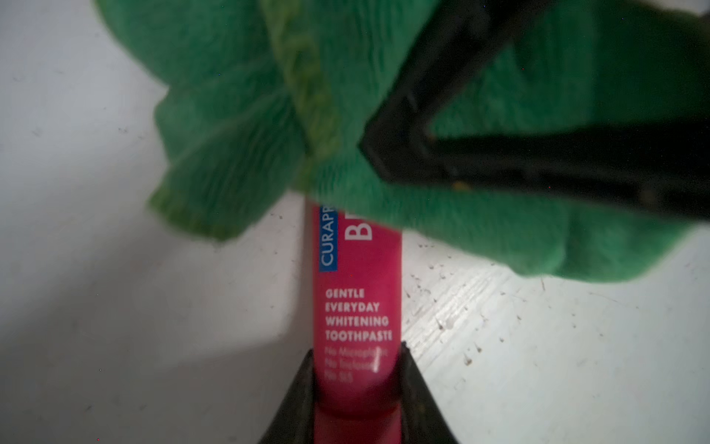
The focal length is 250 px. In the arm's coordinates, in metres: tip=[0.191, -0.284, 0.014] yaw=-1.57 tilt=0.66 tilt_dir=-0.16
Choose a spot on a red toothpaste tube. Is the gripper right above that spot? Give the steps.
Red toothpaste tube: at (357, 300)
Spot straight below the gripper: (353, 358)
Error right in the picture ≈ -0.001 m
Error up in the picture ≈ 0.022 m
Picture right, in the arm's axes = (cos(yaw), sin(yaw)) = (cos(-1.57), sin(-1.57)) = (0.001, -1.000)
Picture up, in the arm's axes = (-sin(yaw), cos(yaw)) = (1.000, 0.001)
Move = error right * picture right + error up * picture up = -0.001 * (0.001, -1.000) + 0.022 * (1.000, 0.001) = (0.022, 0.001) m
Target = tip + move = (0.191, -0.284) + (0.022, 0.001) = (0.213, -0.283) m
Length of the move = sqrt(0.022^2 + 0.001^2) = 0.022 m
Lined up (within 0.02 m)? 0.022 >= 0.02, so no
